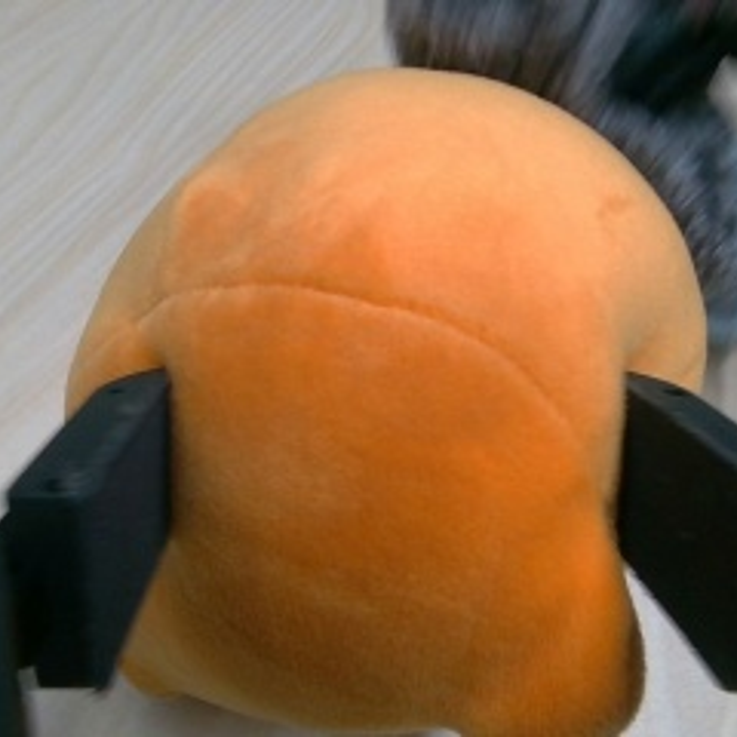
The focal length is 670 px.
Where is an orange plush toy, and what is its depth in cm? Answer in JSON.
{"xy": [400, 284], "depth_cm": 7.4}
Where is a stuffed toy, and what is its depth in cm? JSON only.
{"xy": [538, 44], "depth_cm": 14.6}
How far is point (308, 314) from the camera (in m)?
0.076
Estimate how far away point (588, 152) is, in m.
0.092
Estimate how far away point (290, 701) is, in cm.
8.4
